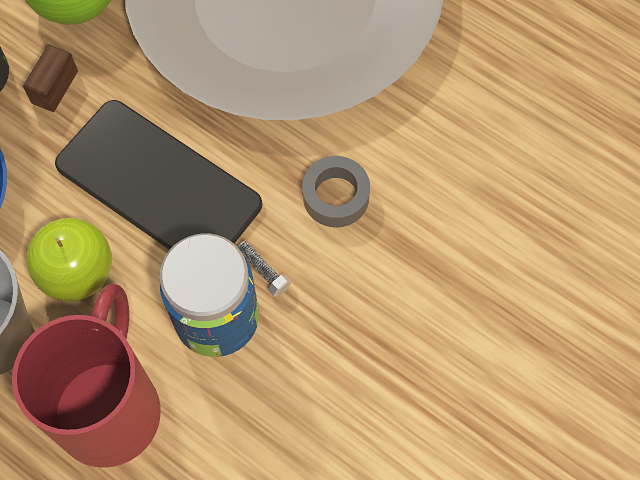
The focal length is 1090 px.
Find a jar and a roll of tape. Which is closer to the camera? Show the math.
Jar: at (209, 294), depth: about 70.5 cm
Roll of tape: at (341, 171), depth: about 82.9 cm
Depths: 70.5 < 82.9
Answer: jar
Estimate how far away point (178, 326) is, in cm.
73.9
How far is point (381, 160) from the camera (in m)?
0.846
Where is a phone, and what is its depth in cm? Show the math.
Position in the image: (155, 178)
Endpoints: (79, 132), (238, 237)
Size in pixels = sqrt((238 - 79)^2 + (237 - 132)^2) = 191 px
Real size: about 15.3 cm
Depth = focal length * real size / size in pixels = 1090 * 15.3 / 191 = 87.3 cm
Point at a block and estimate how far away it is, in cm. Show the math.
Position in the image: (50, 78)
Endpoints: (35, 104), (66, 51)
Size in pixels = sqrt((66 - 35)^2 + (104 - 51)^2) = 61 px
Real size: about 4.9 cm
Depth = focal length * real size / size in pixels = 1090 * 4.9 / 61 = 87.6 cm
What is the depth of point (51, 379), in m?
0.741
